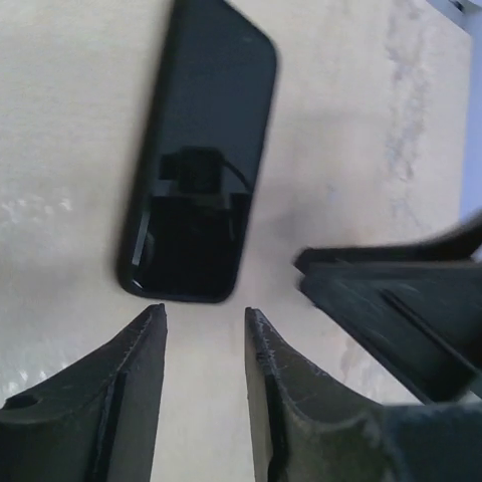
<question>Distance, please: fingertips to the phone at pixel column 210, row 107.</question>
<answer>Around 4.5in, I'd say.</answer>
